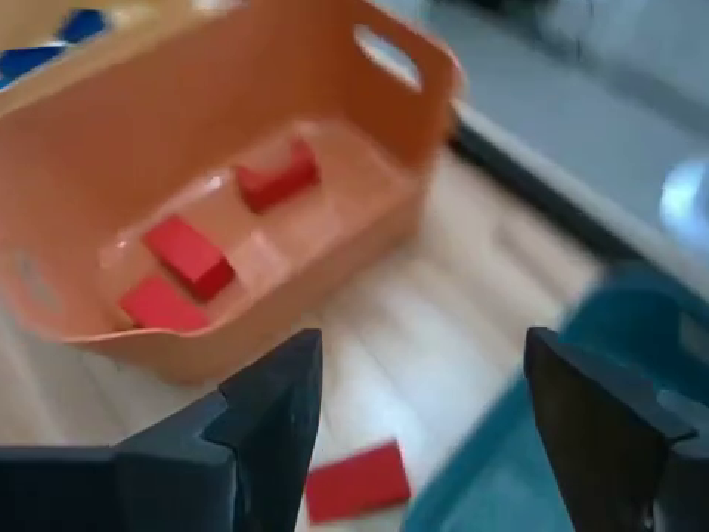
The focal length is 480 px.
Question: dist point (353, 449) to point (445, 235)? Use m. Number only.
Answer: 0.170

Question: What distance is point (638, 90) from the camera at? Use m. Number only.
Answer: 1.657

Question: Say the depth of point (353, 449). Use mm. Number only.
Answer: 290

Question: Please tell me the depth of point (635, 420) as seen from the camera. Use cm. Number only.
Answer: 6.3

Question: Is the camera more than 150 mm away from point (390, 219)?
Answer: yes

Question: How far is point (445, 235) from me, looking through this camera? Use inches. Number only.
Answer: 14.4

